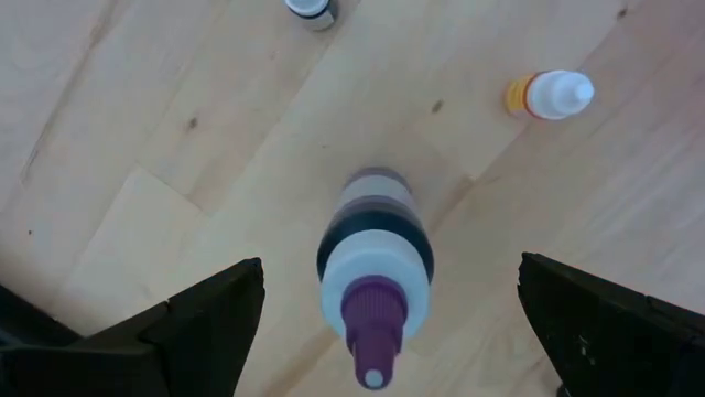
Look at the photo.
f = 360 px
> Is the orange-tipped bottle at x=548, y=95 on the left or right of the gripper as seen in the photo?
right
> In the left-right direction, how far is the purple-capped food coloring bottle at x=375, y=277 from the fingers (centimeters)? Just the number. Use signs: + is right.
-0.6
> How far must the end effector move forward until its tips are level with the orange-tipped bottle at x=548, y=95 (centimeters)? Just the number.
3.3
> In the picture from the camera on the wrist, what's the up/down difference between the orange-tipped bottle at x=548, y=95 and the gripper's direction line (centimeters)? Just the number. Positive means down.
-4.8
